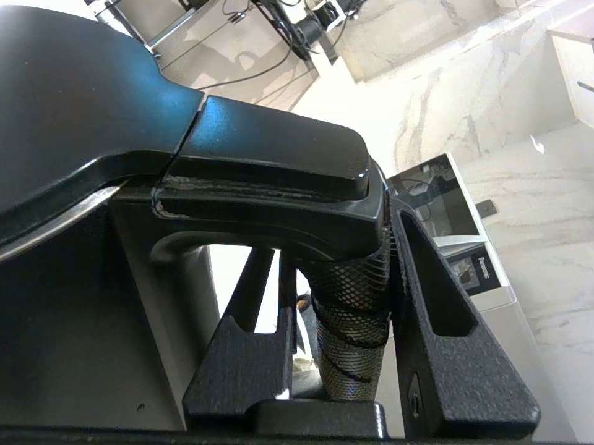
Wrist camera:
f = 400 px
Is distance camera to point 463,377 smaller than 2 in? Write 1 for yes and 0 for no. 0
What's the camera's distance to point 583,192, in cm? 111.3 cm
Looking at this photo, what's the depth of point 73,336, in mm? 82 mm
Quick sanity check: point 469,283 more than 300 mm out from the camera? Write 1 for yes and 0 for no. 1
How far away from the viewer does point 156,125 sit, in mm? 83 mm
